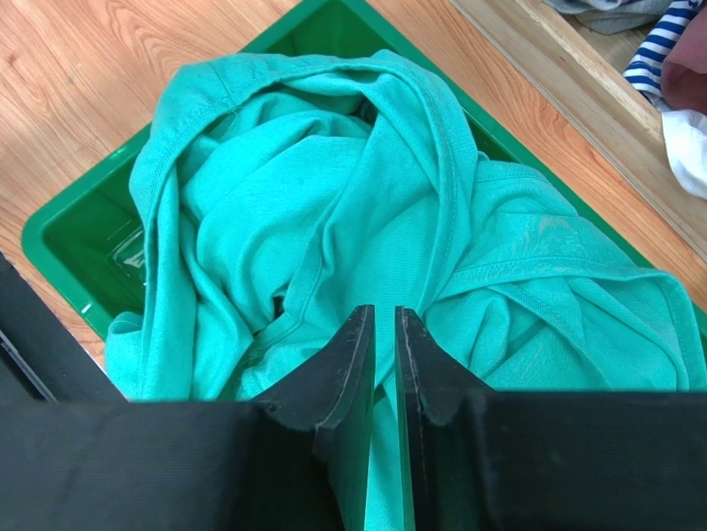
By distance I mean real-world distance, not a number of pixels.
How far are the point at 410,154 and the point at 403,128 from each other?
11 mm

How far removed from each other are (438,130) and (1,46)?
0.344m

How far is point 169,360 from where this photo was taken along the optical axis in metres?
0.215

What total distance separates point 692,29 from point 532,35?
9.7 cm

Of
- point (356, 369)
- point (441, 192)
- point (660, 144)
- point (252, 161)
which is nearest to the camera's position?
point (356, 369)

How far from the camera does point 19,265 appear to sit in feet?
1.072

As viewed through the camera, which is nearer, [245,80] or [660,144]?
[245,80]

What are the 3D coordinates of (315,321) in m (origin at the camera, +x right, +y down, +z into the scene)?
(-0.015, 0.023, 0.200)

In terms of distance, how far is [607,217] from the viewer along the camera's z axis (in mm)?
334

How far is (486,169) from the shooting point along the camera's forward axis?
0.221 meters

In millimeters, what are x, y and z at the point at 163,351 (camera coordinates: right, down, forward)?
(-83, 38, 215)

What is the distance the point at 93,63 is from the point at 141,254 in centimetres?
15.1

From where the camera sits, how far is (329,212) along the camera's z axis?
0.664 ft

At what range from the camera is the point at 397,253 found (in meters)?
0.211

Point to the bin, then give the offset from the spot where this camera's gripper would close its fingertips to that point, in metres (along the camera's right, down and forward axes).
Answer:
(65, 238), offset (-0.174, -0.032, 0.132)

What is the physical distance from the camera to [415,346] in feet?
0.350

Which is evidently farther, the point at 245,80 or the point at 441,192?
the point at 245,80

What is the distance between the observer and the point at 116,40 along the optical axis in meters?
0.361
